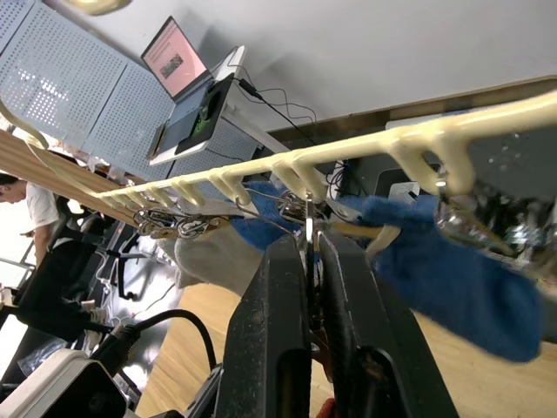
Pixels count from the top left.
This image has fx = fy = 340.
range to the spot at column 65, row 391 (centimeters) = 16.2
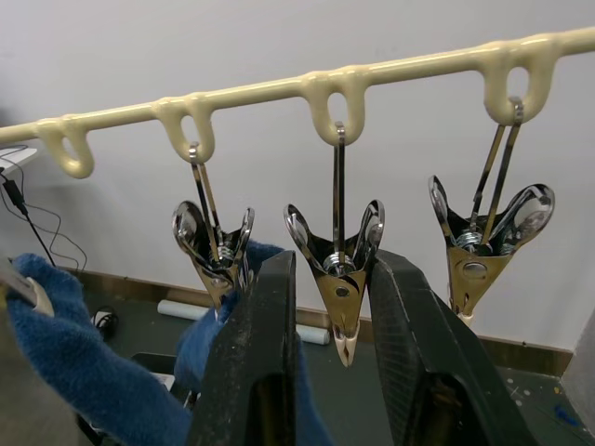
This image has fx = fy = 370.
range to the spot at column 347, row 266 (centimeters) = 10.6
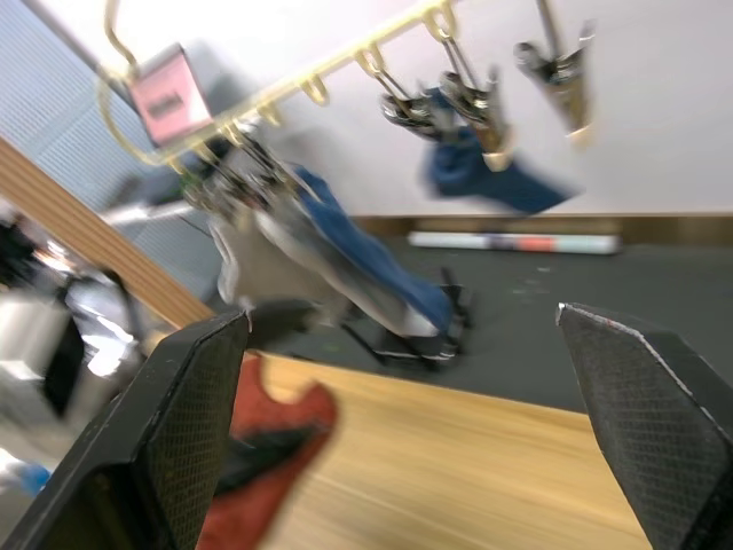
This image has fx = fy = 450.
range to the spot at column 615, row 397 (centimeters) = 8.2
